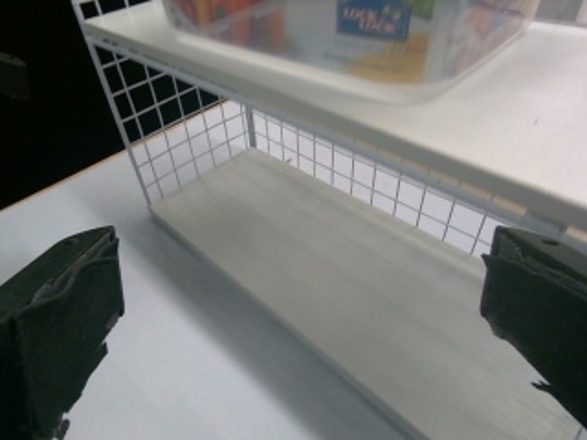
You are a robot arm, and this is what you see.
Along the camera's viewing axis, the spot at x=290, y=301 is 32.2 centimeters out.
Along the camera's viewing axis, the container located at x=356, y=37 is 15.8 centimeters out.
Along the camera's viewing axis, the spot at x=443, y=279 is 32.9 centimeters out.
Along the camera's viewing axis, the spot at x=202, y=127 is 55.2 centimeters out.
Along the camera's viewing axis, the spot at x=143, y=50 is 24.8 centimeters out.
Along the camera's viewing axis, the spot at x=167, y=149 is 51.9 centimeters out.
